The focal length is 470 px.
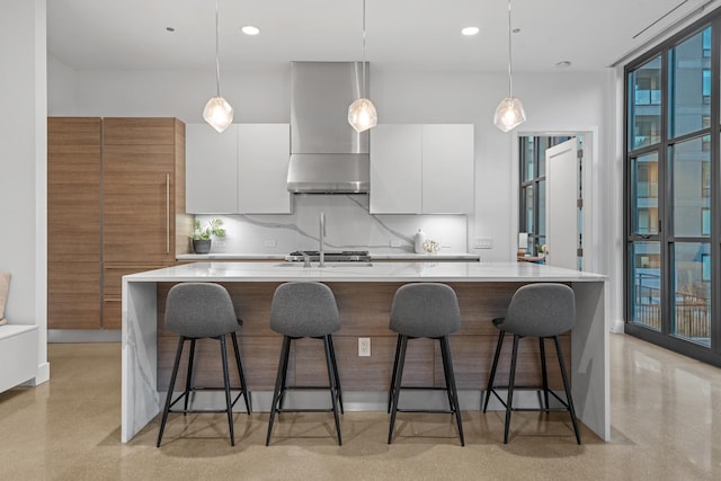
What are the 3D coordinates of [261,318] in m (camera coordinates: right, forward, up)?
(-0.62, 2.98, -0.49)

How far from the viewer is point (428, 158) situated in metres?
5.10

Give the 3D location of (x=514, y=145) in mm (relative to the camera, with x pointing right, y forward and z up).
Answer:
(1793, 5480, 1103)

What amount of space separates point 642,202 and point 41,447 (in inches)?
223

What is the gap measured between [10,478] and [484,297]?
105 inches

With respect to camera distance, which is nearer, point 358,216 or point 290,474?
point 290,474

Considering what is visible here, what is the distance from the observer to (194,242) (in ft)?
17.1

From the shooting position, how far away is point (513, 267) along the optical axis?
3250 mm

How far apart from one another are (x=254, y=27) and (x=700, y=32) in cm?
403

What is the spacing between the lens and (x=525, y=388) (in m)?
2.91

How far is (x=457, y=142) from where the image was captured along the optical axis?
510 cm

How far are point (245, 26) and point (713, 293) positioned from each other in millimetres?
4748

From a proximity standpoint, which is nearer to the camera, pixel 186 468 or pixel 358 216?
pixel 186 468

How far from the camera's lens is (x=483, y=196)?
5.52 m

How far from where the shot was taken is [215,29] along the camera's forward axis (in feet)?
14.2

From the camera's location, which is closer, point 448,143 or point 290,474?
point 290,474

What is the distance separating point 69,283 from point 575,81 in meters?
5.97

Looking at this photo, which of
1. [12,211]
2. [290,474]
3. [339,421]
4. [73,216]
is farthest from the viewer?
[73,216]

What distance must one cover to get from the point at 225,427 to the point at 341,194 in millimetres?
3151

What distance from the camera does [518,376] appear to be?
3008 millimetres

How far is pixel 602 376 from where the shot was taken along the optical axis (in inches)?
104

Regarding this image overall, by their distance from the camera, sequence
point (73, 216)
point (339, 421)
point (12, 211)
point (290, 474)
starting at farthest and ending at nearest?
point (73, 216) > point (12, 211) > point (339, 421) > point (290, 474)

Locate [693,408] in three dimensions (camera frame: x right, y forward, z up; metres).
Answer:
(2.17, 3.07, -1.10)
